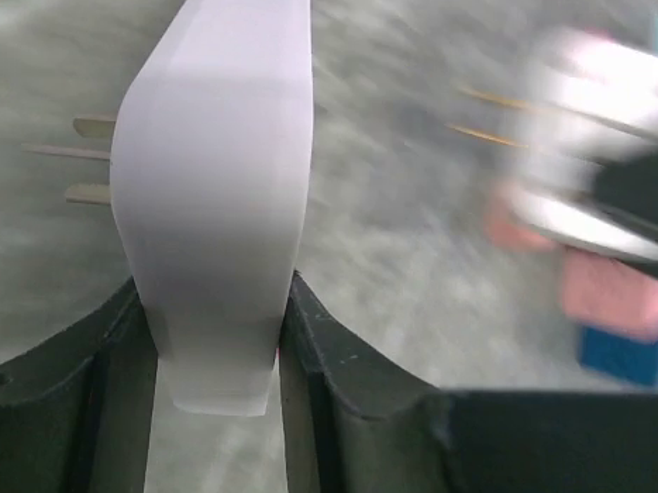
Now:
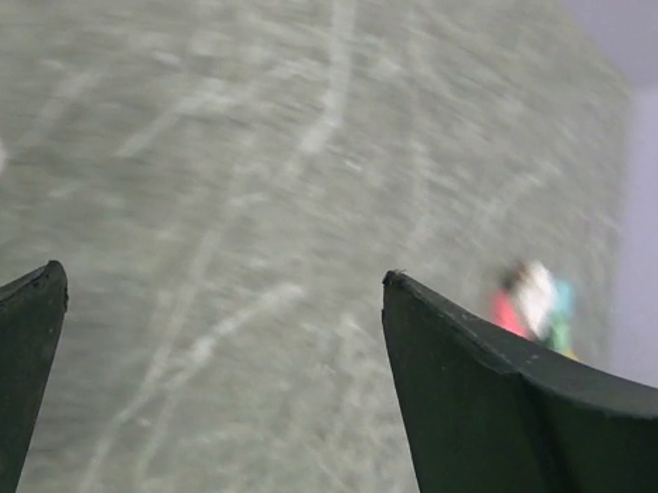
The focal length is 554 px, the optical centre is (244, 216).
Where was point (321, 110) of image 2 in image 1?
out of view
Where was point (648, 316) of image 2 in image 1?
out of view
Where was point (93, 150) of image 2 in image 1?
out of view
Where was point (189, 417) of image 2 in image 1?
out of view
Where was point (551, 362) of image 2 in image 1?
on the gripper
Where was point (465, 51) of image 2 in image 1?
out of view
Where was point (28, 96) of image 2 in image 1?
out of view
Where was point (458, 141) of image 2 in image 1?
out of view
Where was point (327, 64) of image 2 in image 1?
out of view
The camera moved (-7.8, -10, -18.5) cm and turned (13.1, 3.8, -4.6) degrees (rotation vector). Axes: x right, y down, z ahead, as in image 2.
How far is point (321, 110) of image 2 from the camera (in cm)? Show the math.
In image 1: out of view, so can't triangulate
Depth ≈ 40.9 cm
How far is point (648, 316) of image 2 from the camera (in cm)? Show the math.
In image 1: out of view, so can't triangulate
Depth ≈ 77.4 cm
